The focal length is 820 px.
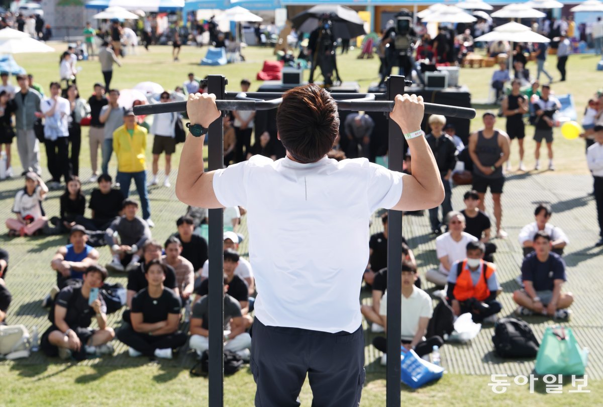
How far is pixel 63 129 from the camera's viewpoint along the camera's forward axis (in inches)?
515

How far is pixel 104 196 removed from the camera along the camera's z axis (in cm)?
1096

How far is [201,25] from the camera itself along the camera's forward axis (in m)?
41.2

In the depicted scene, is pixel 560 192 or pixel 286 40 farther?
pixel 286 40

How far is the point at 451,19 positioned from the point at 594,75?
300 inches

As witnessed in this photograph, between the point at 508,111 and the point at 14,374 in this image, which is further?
the point at 508,111

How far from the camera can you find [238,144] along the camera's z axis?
14.4 m

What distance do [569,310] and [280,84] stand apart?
8.91m

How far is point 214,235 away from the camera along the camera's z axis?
3.17 meters

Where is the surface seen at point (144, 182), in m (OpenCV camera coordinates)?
(-2.16, -0.29, 11.26)

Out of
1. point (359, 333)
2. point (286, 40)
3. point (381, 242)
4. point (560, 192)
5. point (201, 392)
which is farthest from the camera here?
point (286, 40)

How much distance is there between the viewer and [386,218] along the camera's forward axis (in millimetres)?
9000

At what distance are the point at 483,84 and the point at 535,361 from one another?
20.1 meters

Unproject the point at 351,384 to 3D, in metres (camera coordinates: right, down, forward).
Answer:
(0.17, 0.62, 2.79)

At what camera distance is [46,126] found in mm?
12984

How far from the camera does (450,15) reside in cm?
2325

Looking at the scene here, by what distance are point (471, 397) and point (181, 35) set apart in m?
38.4

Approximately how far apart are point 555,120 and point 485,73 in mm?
14793

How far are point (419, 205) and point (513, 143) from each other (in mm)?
15194

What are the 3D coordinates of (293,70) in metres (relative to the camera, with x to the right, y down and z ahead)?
(-0.15, -2.58, 15.83)

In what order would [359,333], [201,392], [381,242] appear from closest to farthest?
[359,333], [201,392], [381,242]

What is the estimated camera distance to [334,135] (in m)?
2.62

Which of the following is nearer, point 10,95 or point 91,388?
point 91,388
